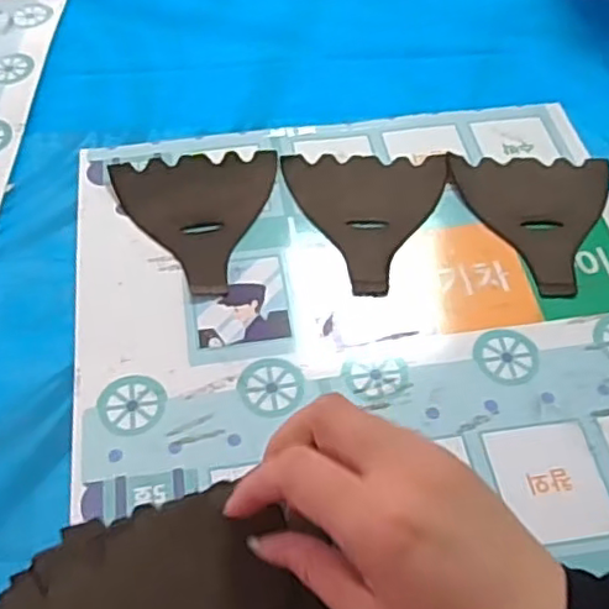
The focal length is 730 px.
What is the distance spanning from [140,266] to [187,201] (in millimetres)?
62

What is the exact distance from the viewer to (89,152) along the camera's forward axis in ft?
1.806

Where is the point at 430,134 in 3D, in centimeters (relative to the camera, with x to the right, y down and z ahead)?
(9.7, -13.2, 56.5)

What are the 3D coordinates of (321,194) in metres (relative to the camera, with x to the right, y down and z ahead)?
(0.012, -0.079, 0.526)

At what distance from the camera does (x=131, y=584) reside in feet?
0.939

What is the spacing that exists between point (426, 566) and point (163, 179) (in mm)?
371

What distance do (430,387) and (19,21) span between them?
0.490m

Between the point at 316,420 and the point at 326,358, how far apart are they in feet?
0.583

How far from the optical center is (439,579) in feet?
0.774

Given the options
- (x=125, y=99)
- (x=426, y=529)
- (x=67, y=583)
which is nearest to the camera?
(x=426, y=529)

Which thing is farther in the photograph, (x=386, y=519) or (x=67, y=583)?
(x=67, y=583)

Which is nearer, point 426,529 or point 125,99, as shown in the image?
point 426,529

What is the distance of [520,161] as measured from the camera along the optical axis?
1.806 ft

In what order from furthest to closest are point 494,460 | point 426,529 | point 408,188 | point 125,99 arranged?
point 125,99, point 408,188, point 494,460, point 426,529

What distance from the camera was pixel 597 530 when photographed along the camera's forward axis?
1.298 ft

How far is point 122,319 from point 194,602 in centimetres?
22.2

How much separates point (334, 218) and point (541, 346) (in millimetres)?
163

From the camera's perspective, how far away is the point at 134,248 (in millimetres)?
499

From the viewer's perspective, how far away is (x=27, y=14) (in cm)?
64.5

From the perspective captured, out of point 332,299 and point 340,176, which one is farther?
point 340,176

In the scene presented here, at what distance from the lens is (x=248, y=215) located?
1.697 feet

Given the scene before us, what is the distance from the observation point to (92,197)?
523mm

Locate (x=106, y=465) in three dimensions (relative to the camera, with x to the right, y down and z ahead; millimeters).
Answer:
(-112, 91, 412)
